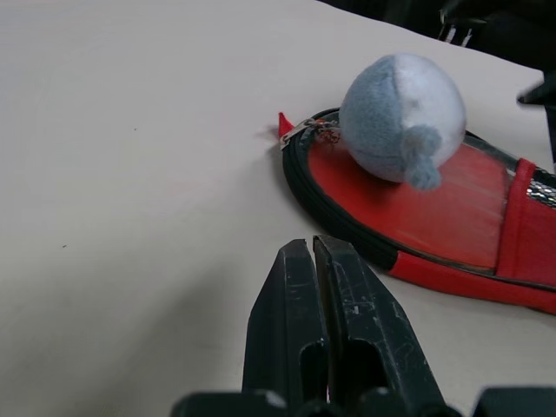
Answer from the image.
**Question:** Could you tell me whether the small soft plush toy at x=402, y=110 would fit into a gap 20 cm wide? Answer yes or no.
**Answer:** Yes.

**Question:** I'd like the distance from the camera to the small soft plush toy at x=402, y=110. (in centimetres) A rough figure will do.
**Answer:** 18 cm.

